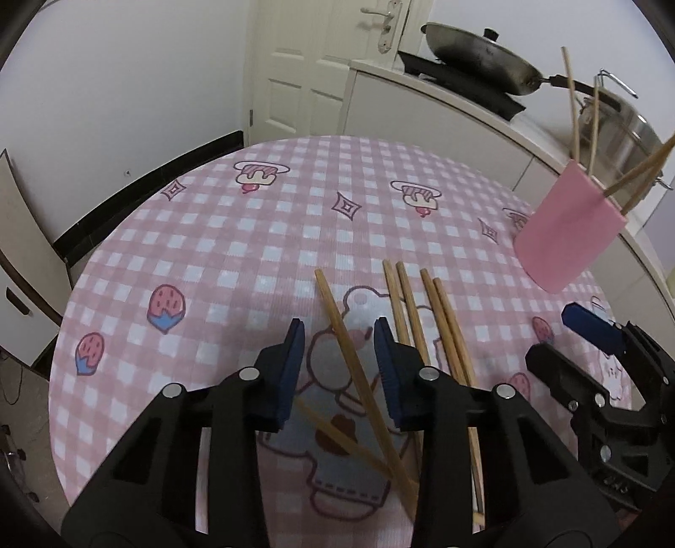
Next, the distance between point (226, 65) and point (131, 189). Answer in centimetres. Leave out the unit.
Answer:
84.8
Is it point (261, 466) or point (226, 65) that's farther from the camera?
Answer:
point (226, 65)
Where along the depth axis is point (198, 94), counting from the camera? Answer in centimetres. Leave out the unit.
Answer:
103.8
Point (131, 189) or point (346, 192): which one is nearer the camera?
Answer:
point (346, 192)
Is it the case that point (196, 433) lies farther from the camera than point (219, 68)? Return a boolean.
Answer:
False
